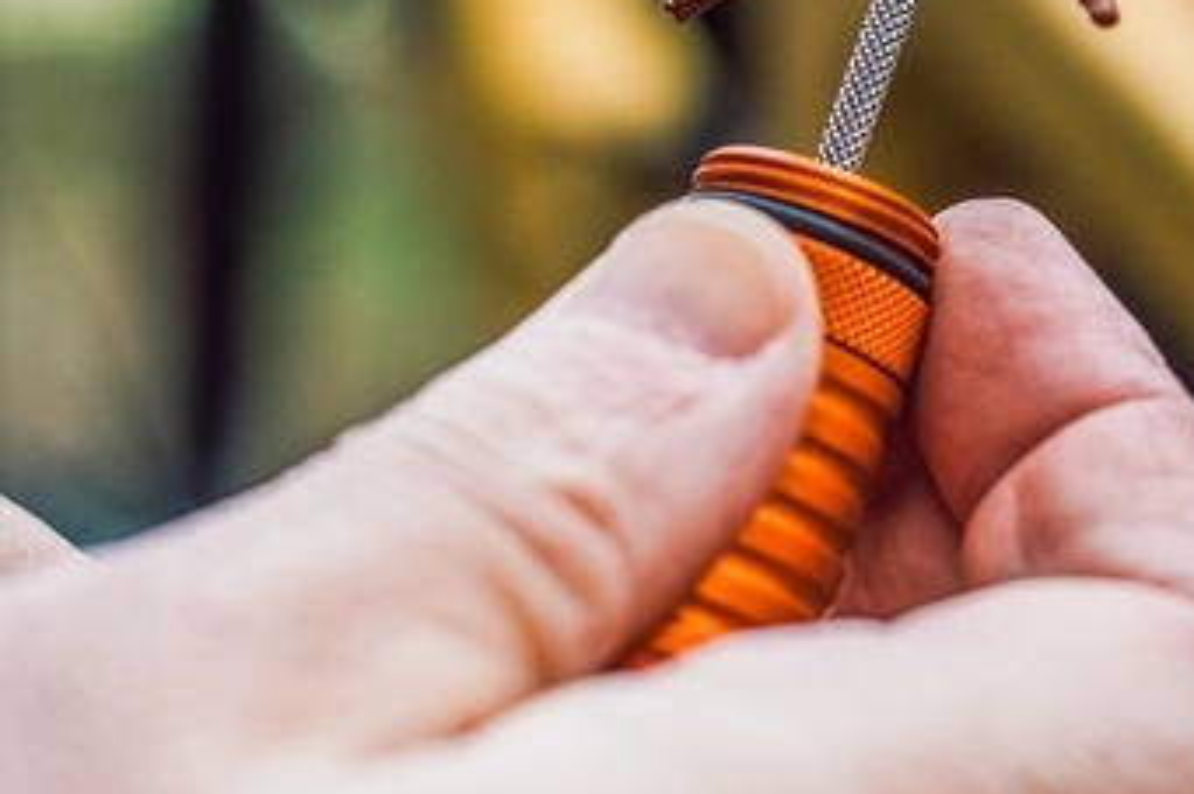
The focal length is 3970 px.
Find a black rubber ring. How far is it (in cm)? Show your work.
Location: (835, 236)
Opposite edges: (705, 187), (933, 281)
Size in pixels = √((933 − 705)² + (281 − 187)²) = 247 px
Physical size ≈ 1.8 cm
Distance from the camera = focal length × physical size / size in pixels = 3970 × 1.8 / 247 = 28.9 cm
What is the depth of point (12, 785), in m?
0.254
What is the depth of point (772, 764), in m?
0.259
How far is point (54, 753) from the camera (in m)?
0.255
